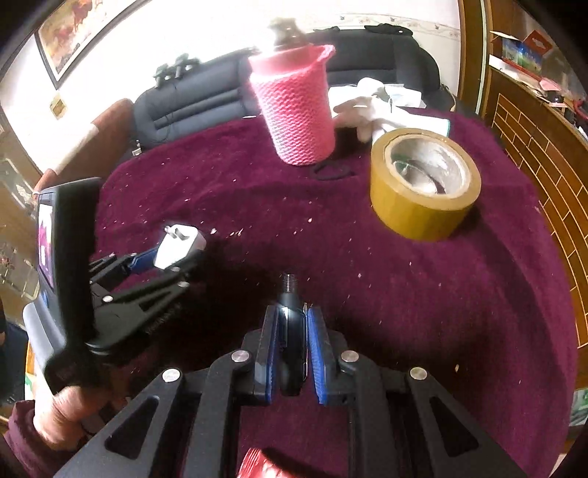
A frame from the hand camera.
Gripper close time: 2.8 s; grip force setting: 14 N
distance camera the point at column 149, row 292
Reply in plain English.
The camera is 14.2 cm from the point at column 149, row 292.
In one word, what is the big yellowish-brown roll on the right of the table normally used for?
Sealing
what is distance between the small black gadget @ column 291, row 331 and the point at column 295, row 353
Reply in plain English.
Straight line: 1.1 cm.
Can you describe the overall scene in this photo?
A black gripper is held over a table covered with a dark maroon cloth scattered with small light specks. On the table are a pink textured container, some crumpled white material and a large roll of tape. A hand and a second black device are at the left, and a black padded seat is behind the table.
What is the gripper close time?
2.8 s
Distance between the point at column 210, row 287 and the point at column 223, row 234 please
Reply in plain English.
About 6.3 cm, straight-line.
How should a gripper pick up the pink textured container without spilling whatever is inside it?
Grip it gently around its sides and keep it upright while lifting.
